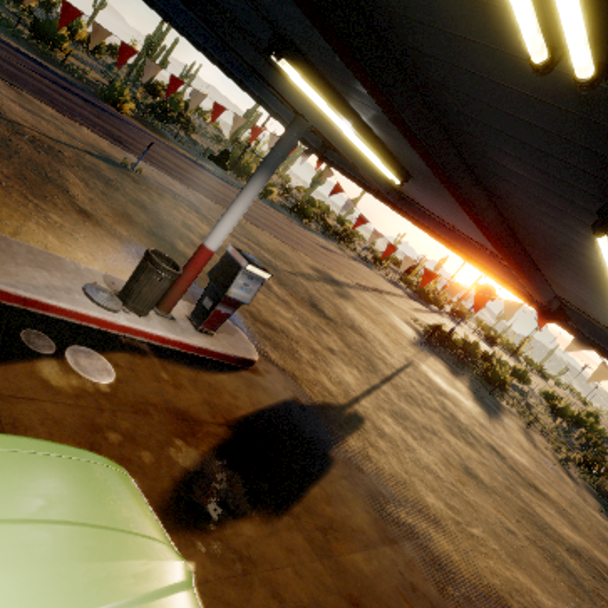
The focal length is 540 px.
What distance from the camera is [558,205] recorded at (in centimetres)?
407

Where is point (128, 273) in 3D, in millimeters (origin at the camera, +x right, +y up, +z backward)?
(-3323, 580, -9812)

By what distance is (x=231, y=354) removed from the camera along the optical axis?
951cm

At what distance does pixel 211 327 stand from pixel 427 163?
5.66 m

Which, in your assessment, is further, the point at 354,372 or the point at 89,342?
the point at 354,372

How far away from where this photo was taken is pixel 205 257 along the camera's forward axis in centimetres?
856

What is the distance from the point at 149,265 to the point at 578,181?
19.7 feet

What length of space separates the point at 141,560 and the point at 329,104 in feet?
16.3

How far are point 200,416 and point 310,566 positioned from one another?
7.61ft

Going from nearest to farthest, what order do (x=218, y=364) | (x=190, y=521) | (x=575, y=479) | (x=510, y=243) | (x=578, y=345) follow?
(x=190, y=521)
(x=510, y=243)
(x=578, y=345)
(x=218, y=364)
(x=575, y=479)

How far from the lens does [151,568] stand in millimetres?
3214

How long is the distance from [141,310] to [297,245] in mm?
20102

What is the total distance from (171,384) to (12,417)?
9.14 ft

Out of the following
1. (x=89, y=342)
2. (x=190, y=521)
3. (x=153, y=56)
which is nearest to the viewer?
(x=190, y=521)

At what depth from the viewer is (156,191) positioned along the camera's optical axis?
16.2 metres

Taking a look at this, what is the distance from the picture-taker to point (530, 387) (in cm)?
5873

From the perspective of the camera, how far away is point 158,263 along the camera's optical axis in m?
7.79

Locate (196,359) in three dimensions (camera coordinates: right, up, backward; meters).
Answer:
(-1.80, -0.89, -8.78)

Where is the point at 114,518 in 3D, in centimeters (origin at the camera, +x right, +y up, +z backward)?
(-119, -133, -334)

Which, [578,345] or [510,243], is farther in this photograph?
[578,345]

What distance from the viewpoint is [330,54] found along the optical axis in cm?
458

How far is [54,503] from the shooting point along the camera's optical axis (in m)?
3.05

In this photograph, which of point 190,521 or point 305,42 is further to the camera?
point 190,521
